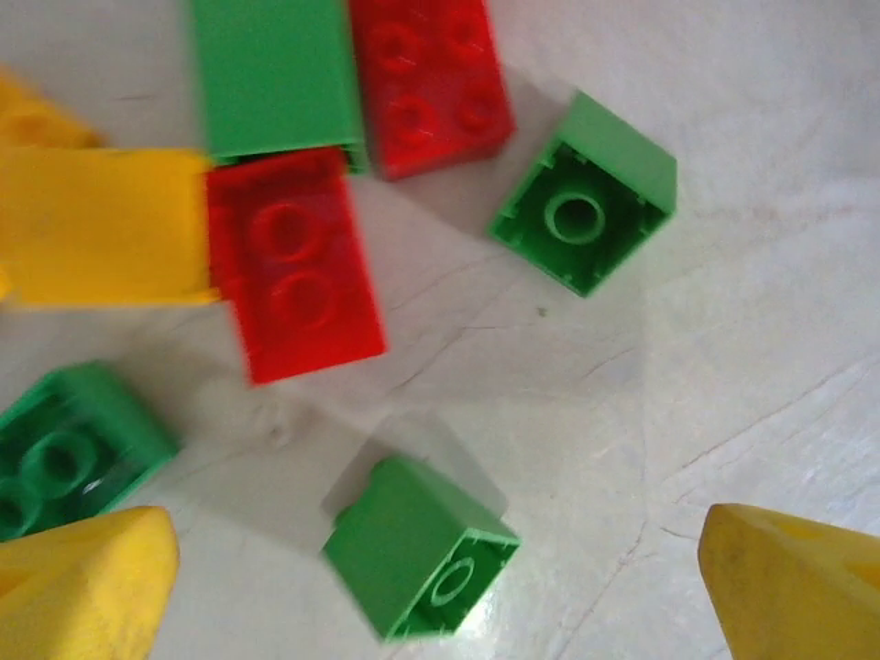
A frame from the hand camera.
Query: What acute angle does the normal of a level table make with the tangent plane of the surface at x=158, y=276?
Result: 89 deg
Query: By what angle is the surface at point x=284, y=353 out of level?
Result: 5 deg
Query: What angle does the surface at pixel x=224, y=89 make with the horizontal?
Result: 1 deg
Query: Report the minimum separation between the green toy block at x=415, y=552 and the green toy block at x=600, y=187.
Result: 5.7 cm
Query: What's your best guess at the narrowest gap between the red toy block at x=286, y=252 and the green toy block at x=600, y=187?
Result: 3.3 cm
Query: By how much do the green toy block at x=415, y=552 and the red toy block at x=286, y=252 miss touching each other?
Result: 2.8 cm
